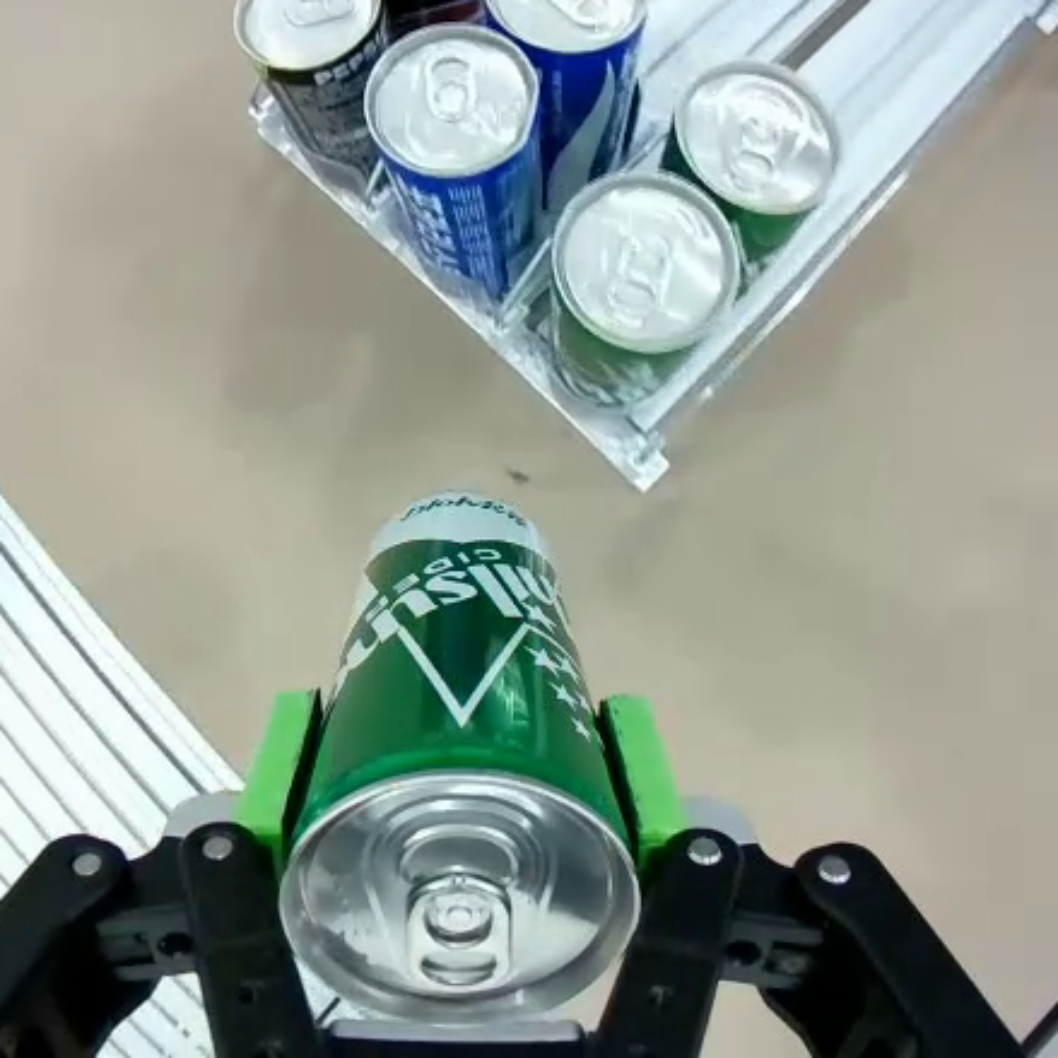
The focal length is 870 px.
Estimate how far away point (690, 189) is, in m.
0.227
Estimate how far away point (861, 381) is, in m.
0.356
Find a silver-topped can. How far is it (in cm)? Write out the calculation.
Pixel: (647, 256)
Opposite edges: (555, 287), (736, 287)
Size in pixels = 736 - 555 = 181 px
Real size ~ 5.1 cm
Distance from the camera = focal length * real size / size in pixels = 870 * 5.1 / 181 = 24.5 cm
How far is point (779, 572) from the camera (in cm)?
35.7
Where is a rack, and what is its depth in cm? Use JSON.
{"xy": [892, 8], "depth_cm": 35.5}
